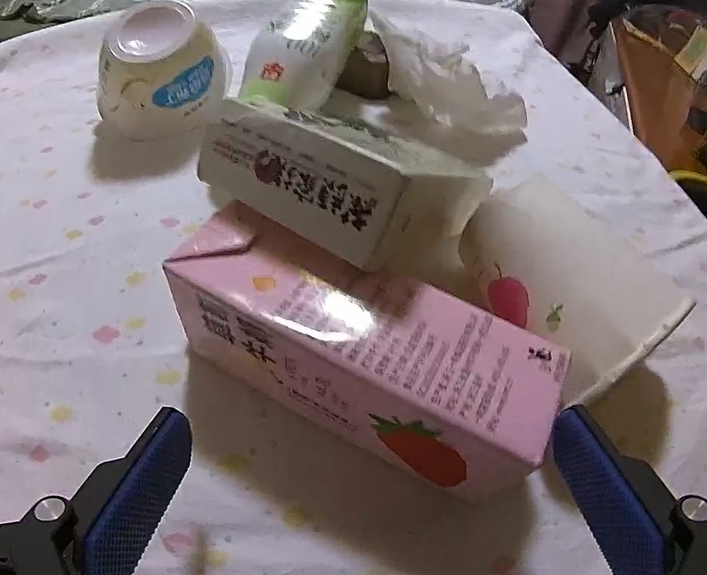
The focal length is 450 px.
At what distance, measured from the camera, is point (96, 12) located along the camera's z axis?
1.01 m

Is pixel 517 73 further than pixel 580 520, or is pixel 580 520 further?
pixel 517 73

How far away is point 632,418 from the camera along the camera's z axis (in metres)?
0.16

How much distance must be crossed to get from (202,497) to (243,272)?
75 millimetres

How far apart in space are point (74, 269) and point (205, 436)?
107 millimetres

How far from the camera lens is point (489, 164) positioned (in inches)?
10.45

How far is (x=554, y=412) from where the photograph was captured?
0.11 m

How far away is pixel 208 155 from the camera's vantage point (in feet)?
0.46

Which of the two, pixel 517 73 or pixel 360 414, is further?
pixel 517 73

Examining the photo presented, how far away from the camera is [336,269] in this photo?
5.19 inches

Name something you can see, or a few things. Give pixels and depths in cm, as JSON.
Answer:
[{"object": "long pink carton", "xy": [363, 350], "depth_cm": 11.6}, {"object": "soft dotted tablecloth", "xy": [2, 284], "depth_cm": 17.4}]

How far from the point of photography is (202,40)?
0.22 metres

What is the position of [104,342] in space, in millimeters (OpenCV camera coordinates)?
(-101, 22, 163)

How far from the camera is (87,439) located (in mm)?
137

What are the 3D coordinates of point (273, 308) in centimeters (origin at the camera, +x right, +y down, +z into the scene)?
(-2.2, 0.6, 12.2)

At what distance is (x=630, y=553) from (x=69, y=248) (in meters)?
0.24

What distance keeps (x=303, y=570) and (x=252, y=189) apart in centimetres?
11.9

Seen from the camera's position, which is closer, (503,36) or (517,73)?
(517,73)
